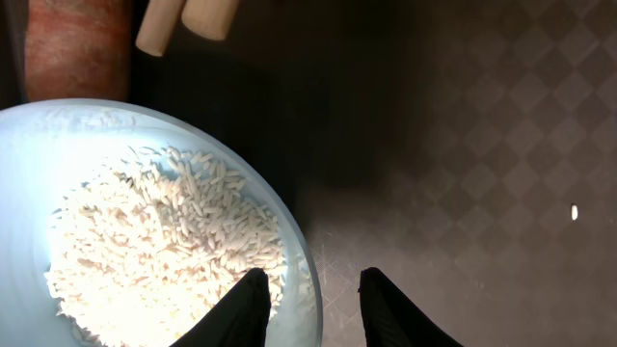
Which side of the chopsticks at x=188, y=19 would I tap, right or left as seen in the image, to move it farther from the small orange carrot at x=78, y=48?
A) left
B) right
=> A)
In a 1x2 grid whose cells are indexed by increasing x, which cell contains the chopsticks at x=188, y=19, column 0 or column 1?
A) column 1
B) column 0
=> B)
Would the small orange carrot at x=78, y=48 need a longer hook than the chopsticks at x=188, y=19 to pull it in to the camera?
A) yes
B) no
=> A)
